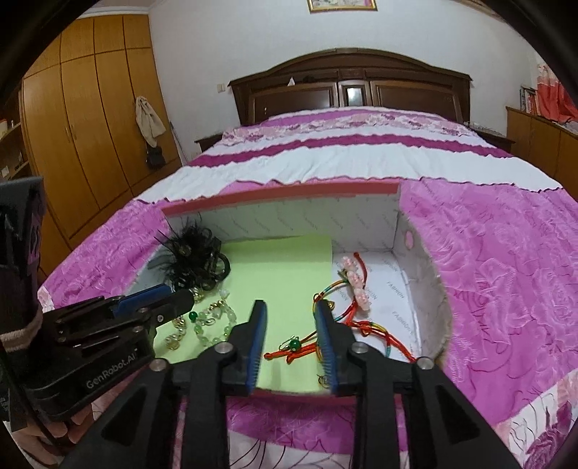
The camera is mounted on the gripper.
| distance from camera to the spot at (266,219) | 229 mm |
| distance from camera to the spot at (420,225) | 242 mm |
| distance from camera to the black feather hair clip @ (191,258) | 222 mm |
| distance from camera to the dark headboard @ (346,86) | 1286 mm |
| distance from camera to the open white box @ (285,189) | 200 mm |
